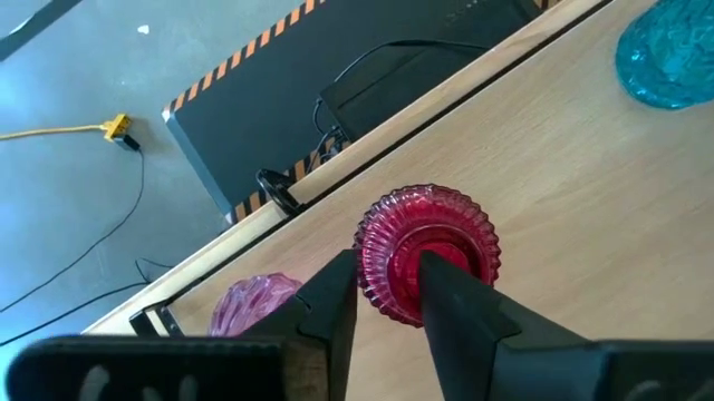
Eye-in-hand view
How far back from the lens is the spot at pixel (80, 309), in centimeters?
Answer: 133
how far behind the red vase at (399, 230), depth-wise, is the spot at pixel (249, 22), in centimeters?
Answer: 117
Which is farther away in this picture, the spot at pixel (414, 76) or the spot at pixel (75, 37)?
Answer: spot at pixel (75, 37)
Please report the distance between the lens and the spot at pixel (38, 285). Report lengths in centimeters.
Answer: 134
